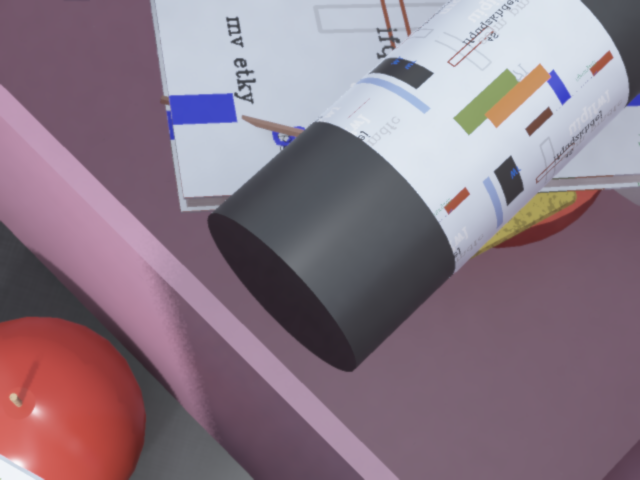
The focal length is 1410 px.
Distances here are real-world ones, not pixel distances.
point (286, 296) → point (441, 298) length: 7.4 inches
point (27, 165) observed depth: 15.4 inches
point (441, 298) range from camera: 22.6 inches
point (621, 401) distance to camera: 22.1 inches
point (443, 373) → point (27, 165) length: 9.0 inches
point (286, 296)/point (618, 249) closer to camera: point (286, 296)
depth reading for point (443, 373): 22.2 inches
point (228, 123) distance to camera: 17.8 inches
